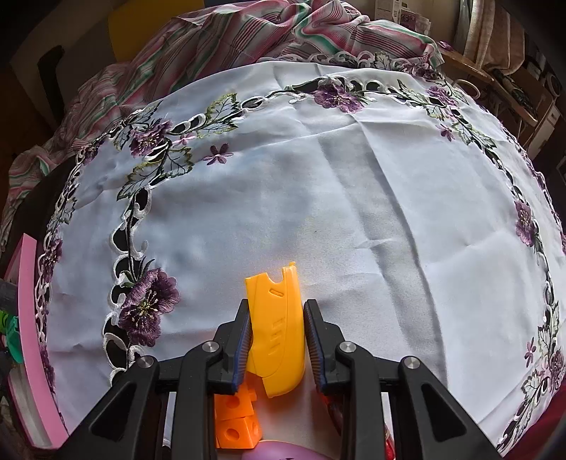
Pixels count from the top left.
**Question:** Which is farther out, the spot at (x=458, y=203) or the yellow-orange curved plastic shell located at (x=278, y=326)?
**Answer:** The spot at (x=458, y=203).

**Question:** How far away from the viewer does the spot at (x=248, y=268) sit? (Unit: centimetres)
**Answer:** 14.2 centimetres.

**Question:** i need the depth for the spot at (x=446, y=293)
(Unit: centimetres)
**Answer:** 11.8 centimetres.

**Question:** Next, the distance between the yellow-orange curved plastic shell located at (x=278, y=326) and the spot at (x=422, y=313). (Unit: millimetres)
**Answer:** 96 millimetres.

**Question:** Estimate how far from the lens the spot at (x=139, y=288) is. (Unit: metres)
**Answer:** 0.142 metres.

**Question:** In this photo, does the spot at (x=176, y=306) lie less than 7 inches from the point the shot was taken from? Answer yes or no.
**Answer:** Yes.

